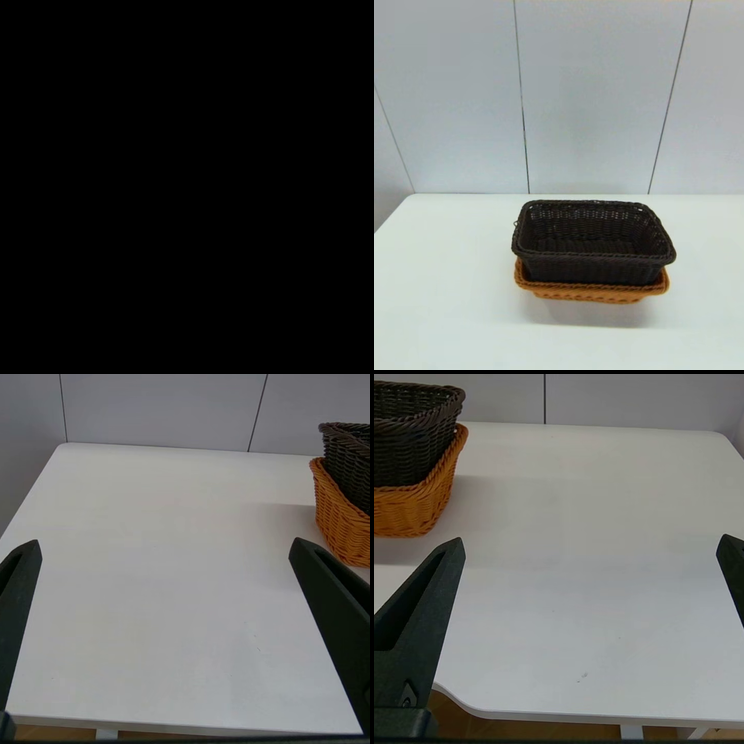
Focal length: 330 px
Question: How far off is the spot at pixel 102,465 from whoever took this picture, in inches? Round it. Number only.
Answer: 24

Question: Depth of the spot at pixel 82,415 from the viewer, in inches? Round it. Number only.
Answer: 26

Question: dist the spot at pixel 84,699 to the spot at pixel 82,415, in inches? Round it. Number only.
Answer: 23

